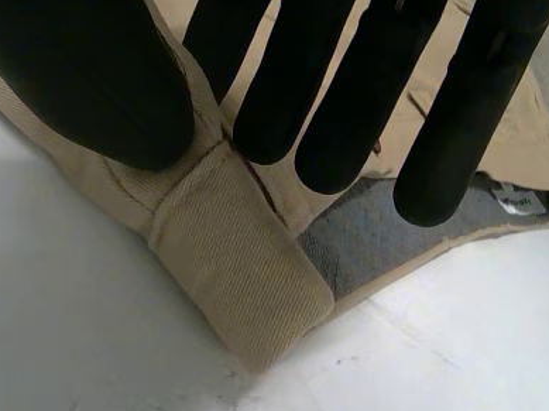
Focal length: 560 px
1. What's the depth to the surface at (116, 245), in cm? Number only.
13.3
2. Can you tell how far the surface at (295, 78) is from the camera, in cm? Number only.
13.1
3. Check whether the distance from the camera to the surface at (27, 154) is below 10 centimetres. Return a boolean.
False
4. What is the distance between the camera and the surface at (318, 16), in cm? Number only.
12.7
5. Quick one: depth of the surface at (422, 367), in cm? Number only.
18.3
